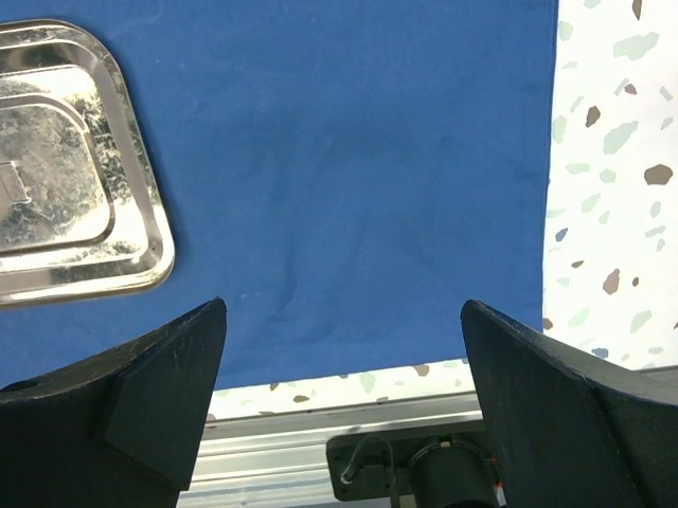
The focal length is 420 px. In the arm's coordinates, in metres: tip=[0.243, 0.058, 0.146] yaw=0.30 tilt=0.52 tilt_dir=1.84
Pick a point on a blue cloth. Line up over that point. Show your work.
Blue cloth: at (350, 148)
Where the gripper would land: (342, 217)
Error right in the image ≈ 0.005 m
Error up in the image ≈ 0.044 m
Image right, in the arm's axes = (cos(yaw), sin(yaw)) = (cos(0.30), sin(0.30)) = (0.955, 0.296)
Image up, in the arm's axes = (-sin(yaw), cos(yaw)) = (-0.296, 0.955)
Move = error right * image right + error up * image up = 0.005 * (0.955, 0.296) + 0.044 * (-0.296, 0.955) = (-0.008, 0.043) m
New position = tip + move = (0.243, 0.058) + (-0.008, 0.043) = (0.235, 0.101) m
Distance to move = sqrt((-0.008)^2 + 0.043^2) = 0.044 m
Lined up to begin with (within 0.02 m)? 0.044 >= 0.02, so no
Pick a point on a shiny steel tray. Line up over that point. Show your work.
Shiny steel tray: at (86, 230)
Where the gripper would land: (342, 217)
Error right in the image ≈ -0.170 m
Error up in the image ≈ -0.007 m
Image right, in the arm's axes = (cos(yaw), sin(yaw)) = (cos(0.30), sin(0.30)) = (0.955, 0.296)
Image up, in the arm's axes = (-sin(yaw), cos(yaw)) = (-0.296, 0.955)
Move = error right * image right + error up * image up = -0.170 * (0.955, 0.296) + (-0.007) * (-0.296, 0.955) = (-0.160, -0.057) m
New position = tip + move = (0.243, 0.058) + (-0.160, -0.057) = (0.083, 0.001) m
Distance to move = sqrt((-0.160)^2 + (-0.057)^2) = 0.170 m
Lined up to begin with (within 0.02 m)? 0.170 >= 0.02, so no
